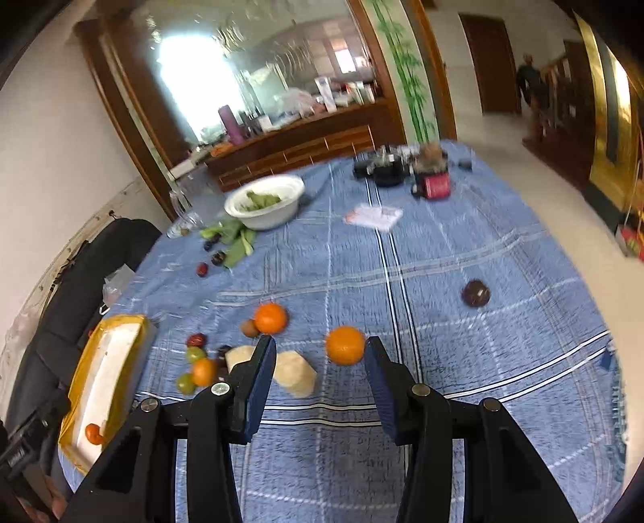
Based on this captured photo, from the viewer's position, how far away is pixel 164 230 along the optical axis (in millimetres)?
1551

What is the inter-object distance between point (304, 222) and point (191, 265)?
0.818 ft

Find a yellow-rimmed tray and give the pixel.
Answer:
(109, 378)

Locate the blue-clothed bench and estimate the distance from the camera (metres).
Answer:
[463, 362], 0.175 metres

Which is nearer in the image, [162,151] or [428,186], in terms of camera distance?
[428,186]

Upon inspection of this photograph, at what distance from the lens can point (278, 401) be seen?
209 mm

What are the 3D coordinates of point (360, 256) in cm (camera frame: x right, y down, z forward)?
(5.5, -2.7, 31.4)

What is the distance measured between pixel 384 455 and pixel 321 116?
1.098m

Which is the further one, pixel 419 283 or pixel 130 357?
pixel 130 357

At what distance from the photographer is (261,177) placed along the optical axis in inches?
43.99

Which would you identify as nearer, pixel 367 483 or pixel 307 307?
pixel 367 483

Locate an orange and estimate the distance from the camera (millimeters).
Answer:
(345, 345), 203 millimeters

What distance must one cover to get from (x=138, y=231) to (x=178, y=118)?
0.752 metres

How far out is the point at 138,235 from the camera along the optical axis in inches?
46.05

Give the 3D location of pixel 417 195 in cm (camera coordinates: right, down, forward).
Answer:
(16.0, -13.2, 35.9)

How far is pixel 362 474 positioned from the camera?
0.458ft

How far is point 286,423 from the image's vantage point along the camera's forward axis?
19.0 cm

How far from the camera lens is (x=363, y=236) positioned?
13.35 inches

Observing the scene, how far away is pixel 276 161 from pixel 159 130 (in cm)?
79.3

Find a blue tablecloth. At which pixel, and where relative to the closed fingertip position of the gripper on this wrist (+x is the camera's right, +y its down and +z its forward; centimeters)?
[443,282], offset (13.2, -3.2, 11.1)

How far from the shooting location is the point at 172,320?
0.336 metres
